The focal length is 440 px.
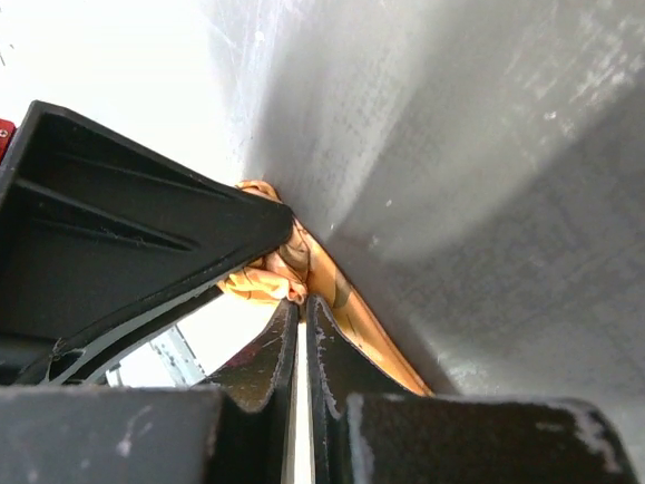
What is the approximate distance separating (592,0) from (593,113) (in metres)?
0.016

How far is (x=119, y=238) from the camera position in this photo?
12.3cm

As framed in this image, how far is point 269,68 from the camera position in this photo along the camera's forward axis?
0.426ft

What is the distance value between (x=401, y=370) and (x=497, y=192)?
6.6 centimetres

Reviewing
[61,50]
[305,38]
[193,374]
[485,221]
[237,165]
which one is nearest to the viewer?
[485,221]

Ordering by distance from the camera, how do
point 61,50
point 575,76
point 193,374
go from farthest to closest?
1. point 193,374
2. point 61,50
3. point 575,76

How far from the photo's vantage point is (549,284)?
87 millimetres

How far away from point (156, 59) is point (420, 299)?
0.156 m

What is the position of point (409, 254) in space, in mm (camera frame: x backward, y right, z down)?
(-115, 23, 3)

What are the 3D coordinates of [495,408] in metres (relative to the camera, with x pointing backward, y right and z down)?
(-0.033, 0.013, 0.013)

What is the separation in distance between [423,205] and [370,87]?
0.031 m

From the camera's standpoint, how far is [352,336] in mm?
142

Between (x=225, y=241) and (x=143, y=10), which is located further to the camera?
(x=143, y=10)

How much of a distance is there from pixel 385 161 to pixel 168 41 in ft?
0.390

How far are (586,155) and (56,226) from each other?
0.124m

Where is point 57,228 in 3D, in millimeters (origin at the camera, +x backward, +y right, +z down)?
(-116, -72, -4)

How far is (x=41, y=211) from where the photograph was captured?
11.3 centimetres

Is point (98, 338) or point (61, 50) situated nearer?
point (98, 338)

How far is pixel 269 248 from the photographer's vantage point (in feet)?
0.467

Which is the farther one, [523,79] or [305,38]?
[305,38]

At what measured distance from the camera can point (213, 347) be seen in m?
0.299

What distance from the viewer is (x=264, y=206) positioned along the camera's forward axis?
14.6 cm

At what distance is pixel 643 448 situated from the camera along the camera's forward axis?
85 mm
